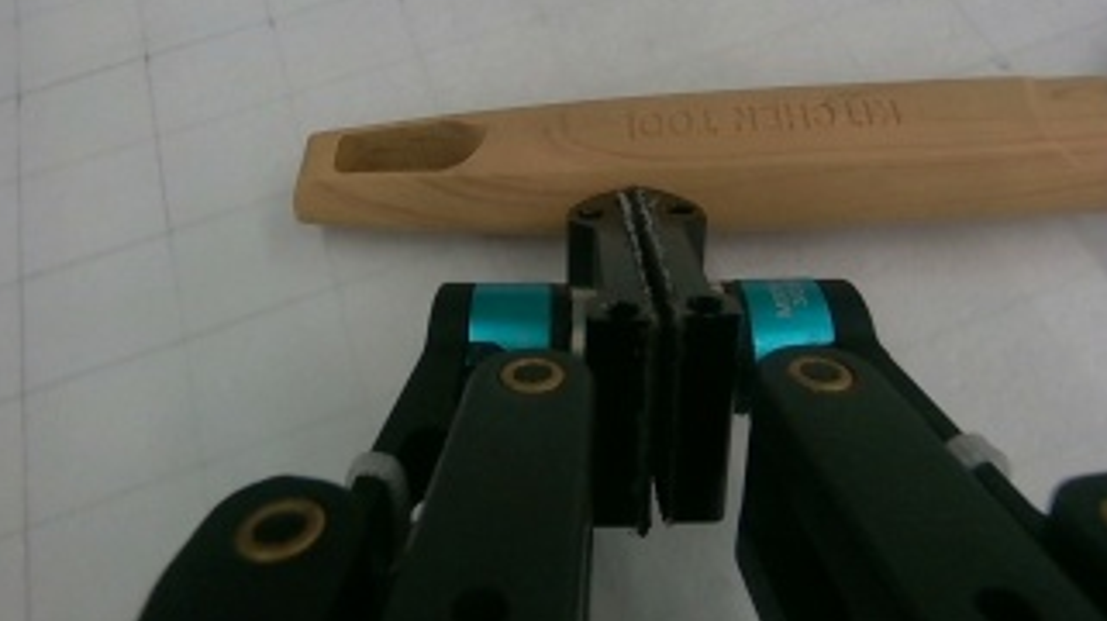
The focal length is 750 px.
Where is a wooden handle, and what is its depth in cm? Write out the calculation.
Position in the image: (798, 156)
Endpoints: (730, 91), (737, 225)
Span in pixels = √((737 - 730)² + (225 - 91)²) = 134 px
Actual span ≈ 2.0 cm
Distance = focal length · actual span / span in pixels = 750 · 2.0 / 134 = 11.2 cm
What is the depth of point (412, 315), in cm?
11.3
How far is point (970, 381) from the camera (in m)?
0.103
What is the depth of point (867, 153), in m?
0.106
